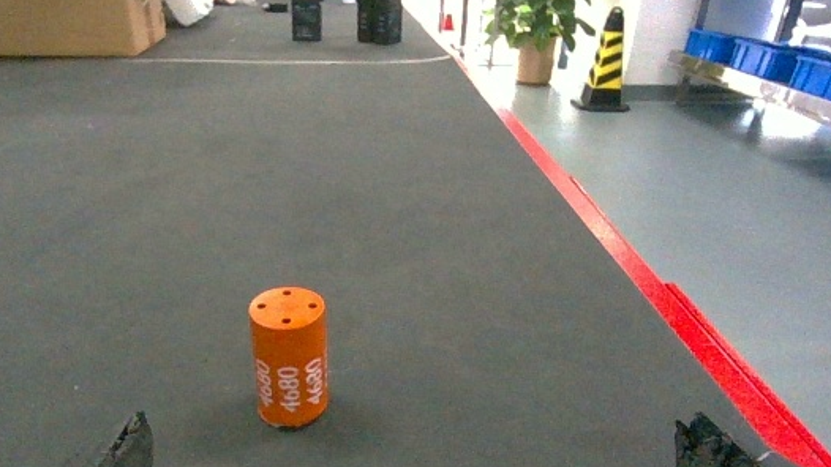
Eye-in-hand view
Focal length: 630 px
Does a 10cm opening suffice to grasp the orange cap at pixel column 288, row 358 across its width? Yes.
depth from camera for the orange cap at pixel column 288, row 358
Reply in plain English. I'd estimate 36.7cm.
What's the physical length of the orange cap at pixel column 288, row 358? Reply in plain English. Approximately 8.8cm.
